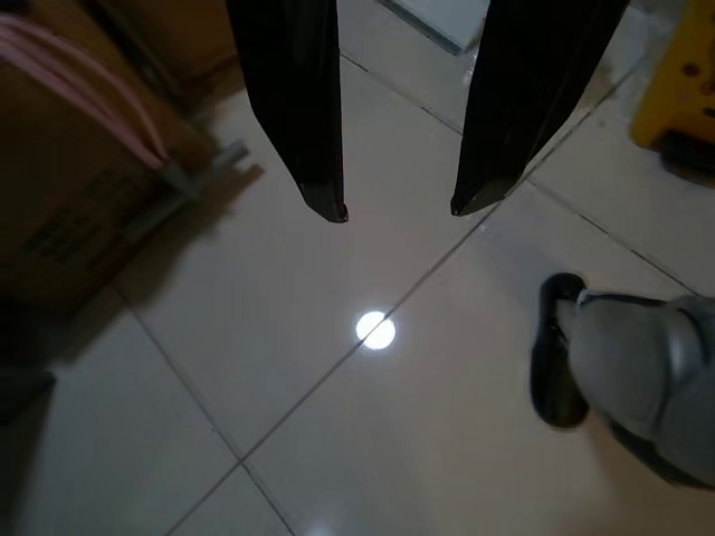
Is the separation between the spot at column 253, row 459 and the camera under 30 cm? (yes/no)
no
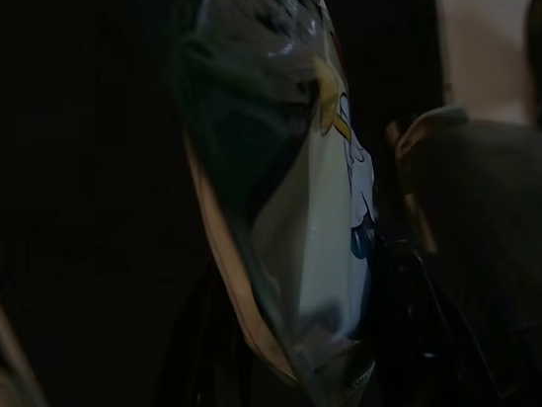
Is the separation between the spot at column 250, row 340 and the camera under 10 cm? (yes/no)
yes
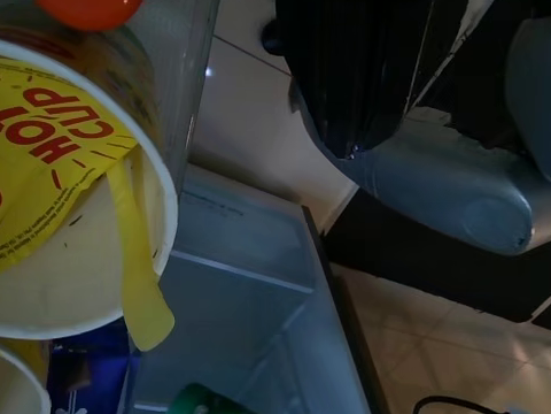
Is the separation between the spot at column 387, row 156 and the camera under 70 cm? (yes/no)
yes
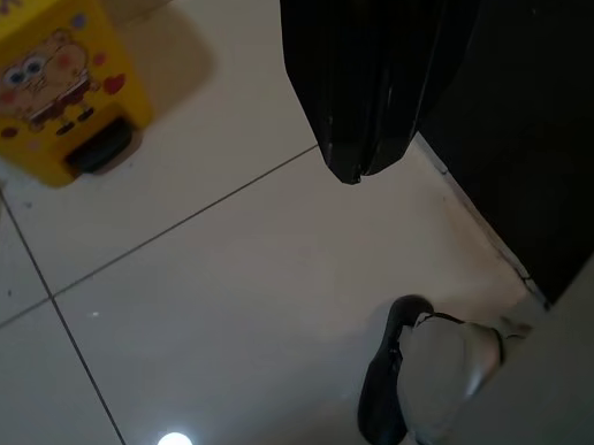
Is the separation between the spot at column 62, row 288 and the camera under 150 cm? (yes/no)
yes
